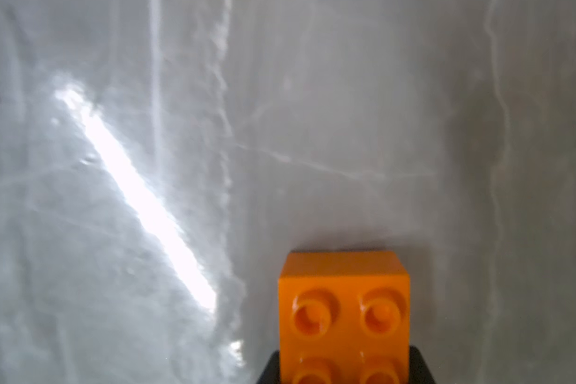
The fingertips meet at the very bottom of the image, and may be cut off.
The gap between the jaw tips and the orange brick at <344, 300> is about 0.032 m.
